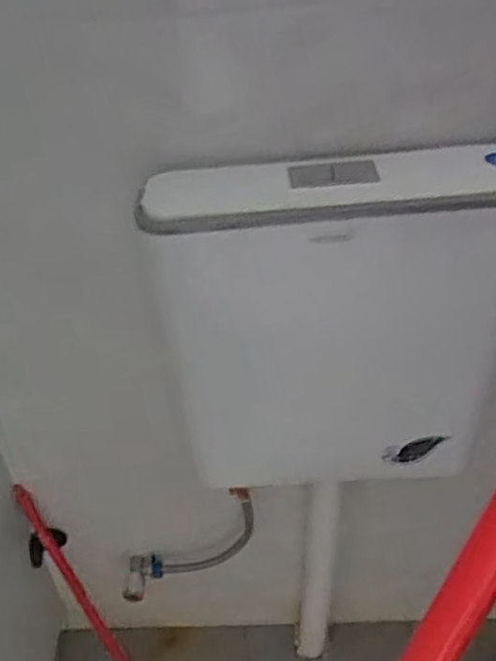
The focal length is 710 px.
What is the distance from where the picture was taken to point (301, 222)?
657 millimetres

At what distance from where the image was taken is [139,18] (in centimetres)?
68.0

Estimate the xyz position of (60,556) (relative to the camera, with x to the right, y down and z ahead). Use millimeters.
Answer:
(-316, 382, 1149)

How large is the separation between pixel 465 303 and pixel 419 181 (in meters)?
0.137

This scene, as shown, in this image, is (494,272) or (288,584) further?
(288,584)

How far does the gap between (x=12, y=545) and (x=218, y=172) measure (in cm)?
100.8

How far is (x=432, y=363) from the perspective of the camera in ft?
2.574

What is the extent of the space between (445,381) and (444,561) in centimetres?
71.5

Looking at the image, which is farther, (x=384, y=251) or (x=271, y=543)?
(x=271, y=543)

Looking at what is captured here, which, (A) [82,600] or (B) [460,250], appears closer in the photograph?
(B) [460,250]

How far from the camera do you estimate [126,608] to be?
121.1 centimetres

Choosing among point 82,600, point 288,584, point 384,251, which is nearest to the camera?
point 384,251

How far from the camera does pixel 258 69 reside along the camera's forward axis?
2.453 ft

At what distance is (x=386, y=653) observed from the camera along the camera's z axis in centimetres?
130.7

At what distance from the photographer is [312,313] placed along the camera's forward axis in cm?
73.7

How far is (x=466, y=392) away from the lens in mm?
807

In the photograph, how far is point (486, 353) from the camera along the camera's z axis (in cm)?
77.6

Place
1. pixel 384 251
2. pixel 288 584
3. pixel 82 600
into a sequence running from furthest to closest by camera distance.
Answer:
pixel 288 584 → pixel 82 600 → pixel 384 251

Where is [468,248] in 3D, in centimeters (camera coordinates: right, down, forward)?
(20.8, -7.5, 68.8)

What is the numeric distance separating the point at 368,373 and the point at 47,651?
0.965 m

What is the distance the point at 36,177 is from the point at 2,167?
3.9 cm

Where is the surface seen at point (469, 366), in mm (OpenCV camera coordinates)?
(244, 42, 789)

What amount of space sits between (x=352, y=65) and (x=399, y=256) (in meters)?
0.209
